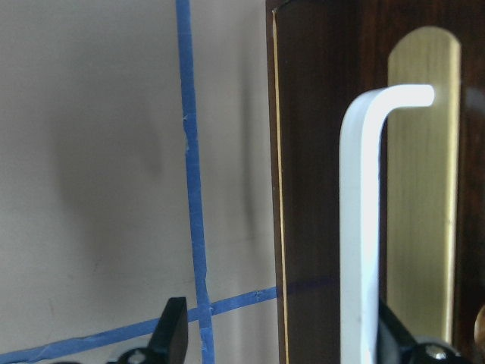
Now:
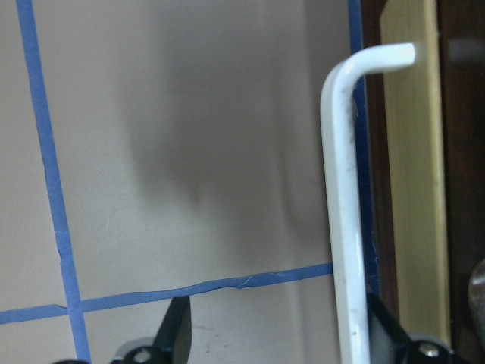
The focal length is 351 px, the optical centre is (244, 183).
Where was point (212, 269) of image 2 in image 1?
out of view
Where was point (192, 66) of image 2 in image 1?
out of view
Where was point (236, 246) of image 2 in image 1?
[27, 308]
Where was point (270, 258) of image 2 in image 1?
[75, 320]
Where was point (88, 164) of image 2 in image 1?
out of view
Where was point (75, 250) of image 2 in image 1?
out of view
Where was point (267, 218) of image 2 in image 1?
[72, 271]
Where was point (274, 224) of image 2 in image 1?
[82, 278]
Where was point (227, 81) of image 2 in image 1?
[14, 98]
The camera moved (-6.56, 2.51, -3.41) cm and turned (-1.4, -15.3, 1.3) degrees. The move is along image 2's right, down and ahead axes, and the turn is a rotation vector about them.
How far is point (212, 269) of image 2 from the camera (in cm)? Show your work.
Match in image 1: out of view, so can't triangulate
Depth by eye ≈ 28.4 cm
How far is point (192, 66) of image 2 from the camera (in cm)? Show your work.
Match in image 1: out of view, so can't triangulate
Depth by eye ≈ 26.5 cm
